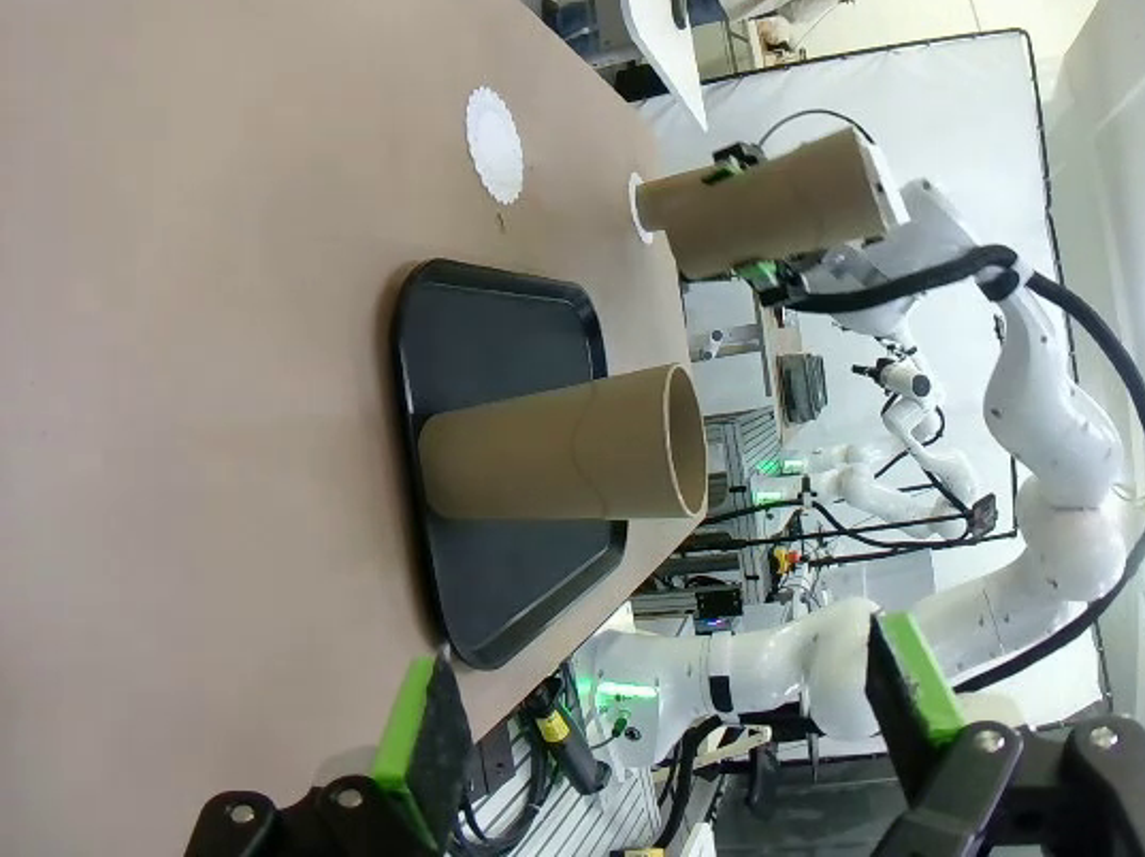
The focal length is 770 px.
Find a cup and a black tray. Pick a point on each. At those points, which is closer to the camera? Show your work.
Cup: at (608, 446), depth ~ 38.4 cm
Black tray: at (480, 335), depth ~ 53.5 cm
Compare the depths: 38.4 < 53.5
Closer: cup
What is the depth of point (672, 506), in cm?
39.2
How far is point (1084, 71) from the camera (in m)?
3.609
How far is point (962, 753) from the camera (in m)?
0.088
